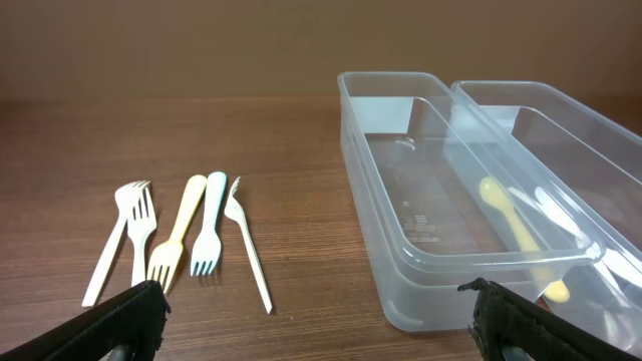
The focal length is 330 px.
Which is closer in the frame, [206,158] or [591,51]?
[206,158]

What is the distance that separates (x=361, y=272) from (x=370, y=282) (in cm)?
1.2

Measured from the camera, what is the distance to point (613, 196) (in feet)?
1.11

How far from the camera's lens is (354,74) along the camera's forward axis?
0.42m

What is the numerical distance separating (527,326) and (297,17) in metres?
0.55

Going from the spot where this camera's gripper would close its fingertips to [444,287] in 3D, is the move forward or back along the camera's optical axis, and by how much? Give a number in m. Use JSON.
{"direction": "forward", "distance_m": 0.108}

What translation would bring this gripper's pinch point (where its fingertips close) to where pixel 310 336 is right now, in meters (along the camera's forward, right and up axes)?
(0.152, -0.008, -0.084)

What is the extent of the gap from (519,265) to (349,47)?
0.47 meters

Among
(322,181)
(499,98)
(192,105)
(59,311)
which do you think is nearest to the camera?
(59,311)

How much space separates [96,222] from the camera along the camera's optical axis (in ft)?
1.09

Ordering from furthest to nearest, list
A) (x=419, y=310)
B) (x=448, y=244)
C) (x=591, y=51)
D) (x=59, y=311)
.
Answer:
1. (x=591, y=51)
2. (x=448, y=244)
3. (x=59, y=311)
4. (x=419, y=310)

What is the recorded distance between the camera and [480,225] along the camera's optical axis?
1.141 feet

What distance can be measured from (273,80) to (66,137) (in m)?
0.33

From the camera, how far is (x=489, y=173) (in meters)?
0.33

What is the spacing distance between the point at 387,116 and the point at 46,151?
46.7 cm

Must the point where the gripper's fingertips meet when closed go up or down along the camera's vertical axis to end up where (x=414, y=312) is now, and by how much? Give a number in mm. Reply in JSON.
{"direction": "down", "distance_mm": 59}

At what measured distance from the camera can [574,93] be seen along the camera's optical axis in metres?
0.66

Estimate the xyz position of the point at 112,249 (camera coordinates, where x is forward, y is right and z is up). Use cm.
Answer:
(30.3, -19.6, -6.4)

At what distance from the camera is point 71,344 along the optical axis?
6.1cm

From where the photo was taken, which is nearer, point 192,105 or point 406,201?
point 406,201

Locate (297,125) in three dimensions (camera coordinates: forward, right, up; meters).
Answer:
(0.512, -0.038, 0.087)

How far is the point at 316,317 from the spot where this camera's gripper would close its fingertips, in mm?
180

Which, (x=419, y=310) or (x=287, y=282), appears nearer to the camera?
(x=419, y=310)

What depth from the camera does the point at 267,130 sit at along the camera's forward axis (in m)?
0.50

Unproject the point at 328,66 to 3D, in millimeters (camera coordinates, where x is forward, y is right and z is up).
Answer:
(581, 12, 205)

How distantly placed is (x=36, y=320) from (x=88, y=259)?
59 millimetres

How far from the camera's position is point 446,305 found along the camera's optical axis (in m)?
0.22
